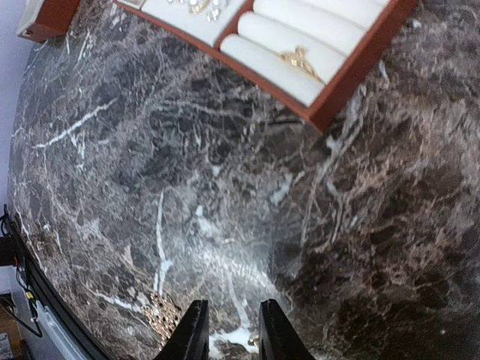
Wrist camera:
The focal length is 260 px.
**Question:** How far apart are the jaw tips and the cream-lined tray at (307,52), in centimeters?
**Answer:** Estimated at 10.6 centimeters.

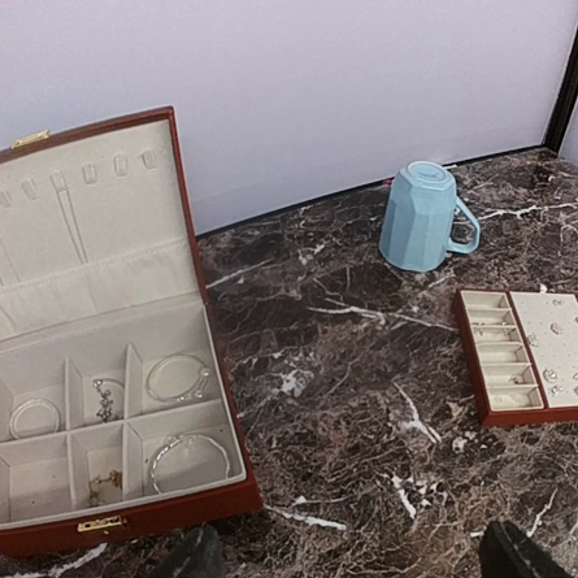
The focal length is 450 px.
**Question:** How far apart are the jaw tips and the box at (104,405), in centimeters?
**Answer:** Estimated at 35.0 centimeters.

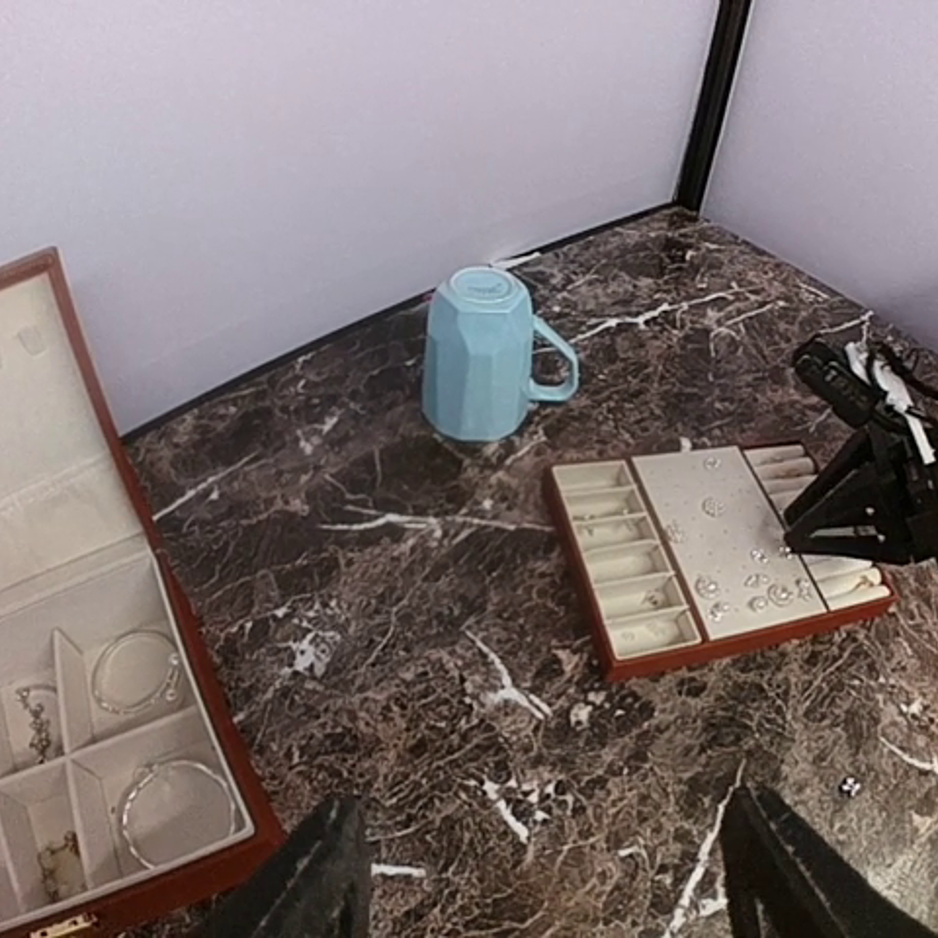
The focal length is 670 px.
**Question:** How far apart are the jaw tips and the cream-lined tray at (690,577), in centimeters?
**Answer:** Estimated at 32.5 centimeters.

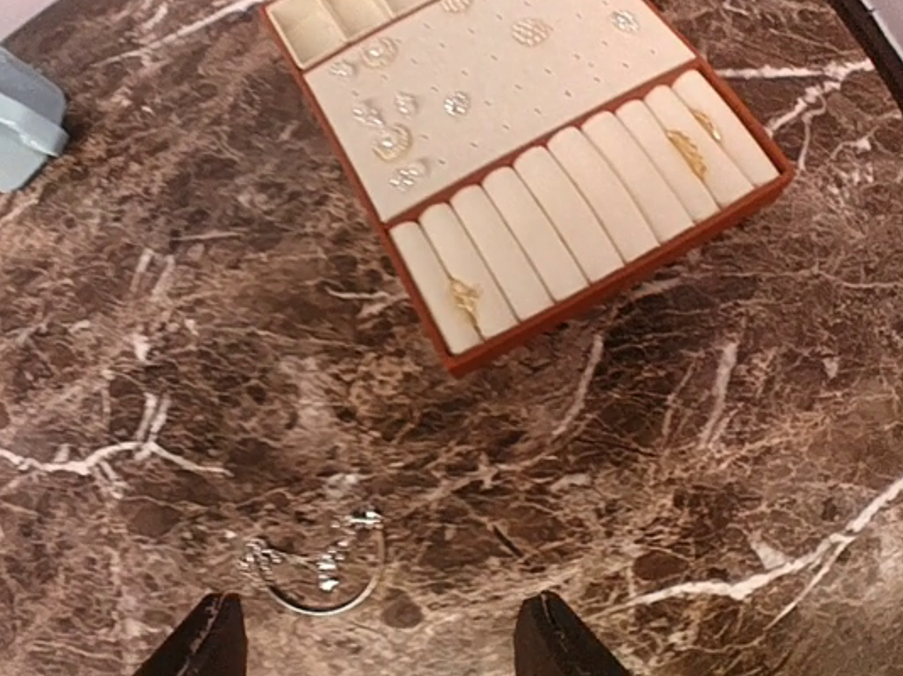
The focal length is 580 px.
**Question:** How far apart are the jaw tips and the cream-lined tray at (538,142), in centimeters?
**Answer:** Estimated at 17.8 centimeters.

